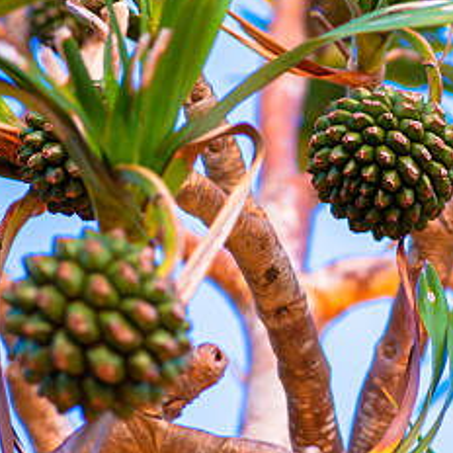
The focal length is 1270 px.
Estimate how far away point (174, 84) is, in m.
1.183
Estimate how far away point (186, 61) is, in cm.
118.6
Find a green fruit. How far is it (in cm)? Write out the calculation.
Location: (96, 325)
Opposite edges: (30, 256), (163, 393)
Span in the image = √((163 - 30)² + (393 - 256)²) = 191 px
Physical span ≈ 15.9 cm
Depth = focal length × physical span / span in the image = 1270 × 15.9 / 191 = 105.7 cm
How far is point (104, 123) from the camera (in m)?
1.186
